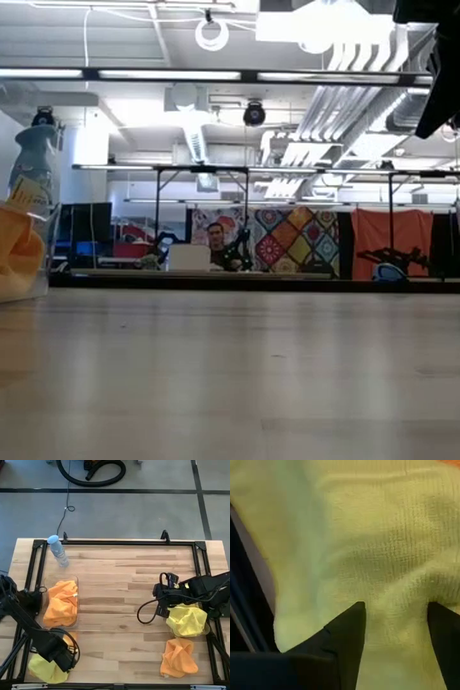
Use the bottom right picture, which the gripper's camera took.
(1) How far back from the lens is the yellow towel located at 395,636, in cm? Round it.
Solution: 12 cm from the camera.
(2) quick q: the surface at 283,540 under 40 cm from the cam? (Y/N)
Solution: Y
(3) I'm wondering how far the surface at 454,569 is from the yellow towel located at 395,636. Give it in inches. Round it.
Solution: Roughly 2 in in a straight line.
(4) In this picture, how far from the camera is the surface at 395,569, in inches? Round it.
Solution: About 4 in.
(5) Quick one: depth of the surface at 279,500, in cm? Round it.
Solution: The surface at 279,500 sits about 17 cm away.
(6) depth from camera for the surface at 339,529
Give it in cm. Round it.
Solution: Depth: 12 cm.
